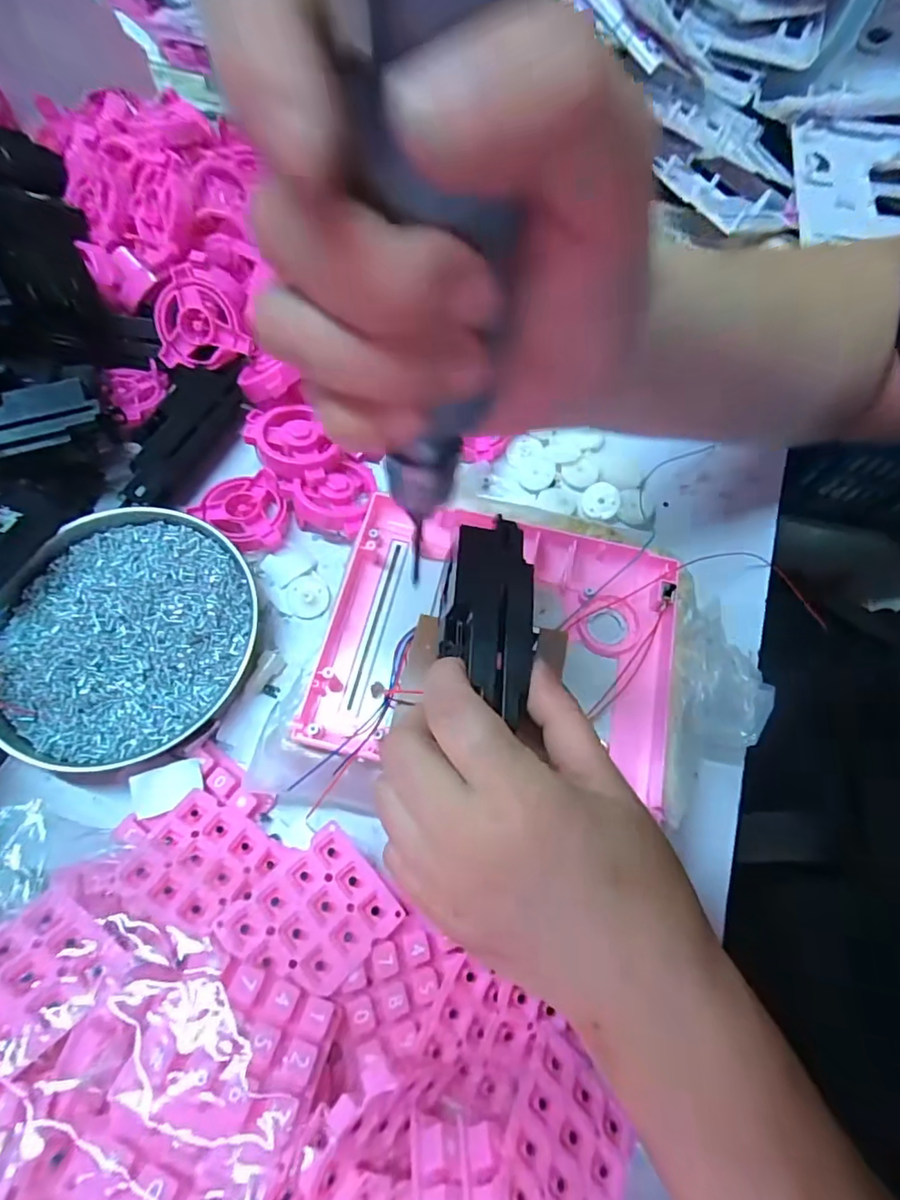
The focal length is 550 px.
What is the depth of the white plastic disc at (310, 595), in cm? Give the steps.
Endpoints: (311, 571), (311, 620)
Physical span ≈ 2.7 cm
Span in the image = 620 − 571 = 49 px
Distance = focal length × physical span / span in the image = 550 × 2.7 / 49 = 30.3 cm
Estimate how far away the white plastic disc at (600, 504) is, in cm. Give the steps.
Endpoints: (579, 501), (620, 501)
Physical span ≈ 2.5 cm
Span in the image = 620 − 579 = 41 px
Distance = focal length × physical span / span in the image = 550 × 2.5 / 41 = 33.5 cm
